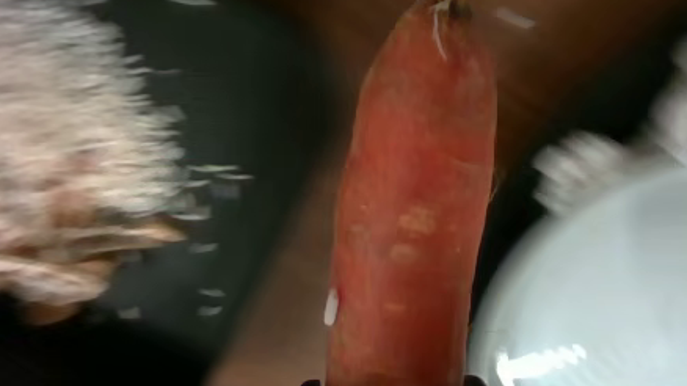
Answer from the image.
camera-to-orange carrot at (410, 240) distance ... 76 mm
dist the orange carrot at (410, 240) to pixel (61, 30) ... 190 mm
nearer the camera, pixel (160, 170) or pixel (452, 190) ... pixel (452, 190)
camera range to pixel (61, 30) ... 210 mm
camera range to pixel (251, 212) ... 232 mm
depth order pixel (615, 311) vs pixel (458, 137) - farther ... pixel (615, 311)
